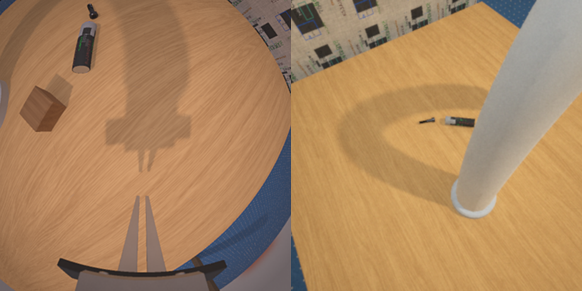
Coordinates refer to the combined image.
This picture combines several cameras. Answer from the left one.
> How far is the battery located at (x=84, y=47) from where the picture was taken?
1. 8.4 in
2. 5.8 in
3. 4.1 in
3.
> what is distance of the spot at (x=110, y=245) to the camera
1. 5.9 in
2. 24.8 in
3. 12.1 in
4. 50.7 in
1.
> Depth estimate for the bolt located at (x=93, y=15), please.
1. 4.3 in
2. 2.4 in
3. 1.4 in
1.
